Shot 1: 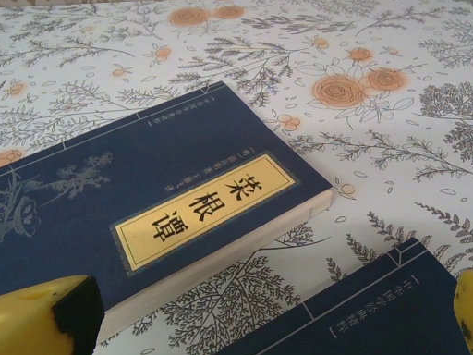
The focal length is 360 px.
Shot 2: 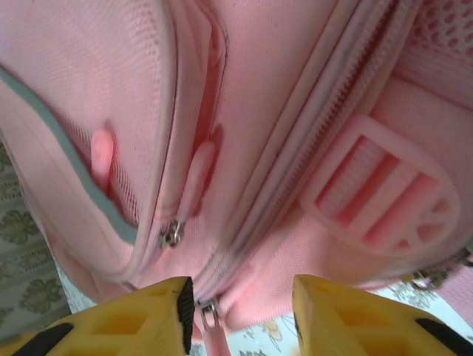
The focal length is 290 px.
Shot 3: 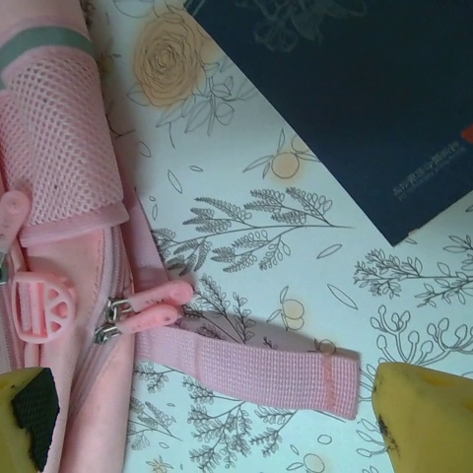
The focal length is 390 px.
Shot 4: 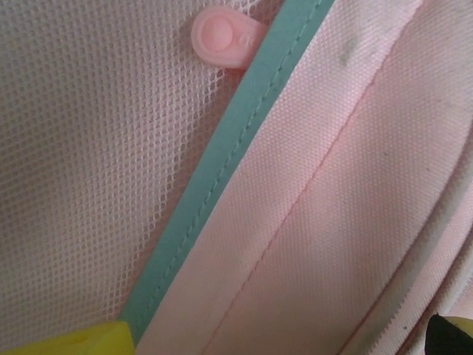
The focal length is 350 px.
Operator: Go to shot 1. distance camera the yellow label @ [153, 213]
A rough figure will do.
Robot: About 19 cm.
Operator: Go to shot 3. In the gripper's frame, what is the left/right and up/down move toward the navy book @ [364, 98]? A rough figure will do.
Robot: Approximately 5 cm right and 6 cm up.
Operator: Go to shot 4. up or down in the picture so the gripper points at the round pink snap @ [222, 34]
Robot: The gripper should go up.
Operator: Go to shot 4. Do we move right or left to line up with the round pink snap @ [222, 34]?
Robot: My answer: left.
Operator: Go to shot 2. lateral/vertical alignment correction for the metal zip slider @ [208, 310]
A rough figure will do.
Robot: Shift 1 cm left and 3 cm down.
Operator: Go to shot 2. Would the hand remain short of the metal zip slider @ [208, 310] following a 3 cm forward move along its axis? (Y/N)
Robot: N
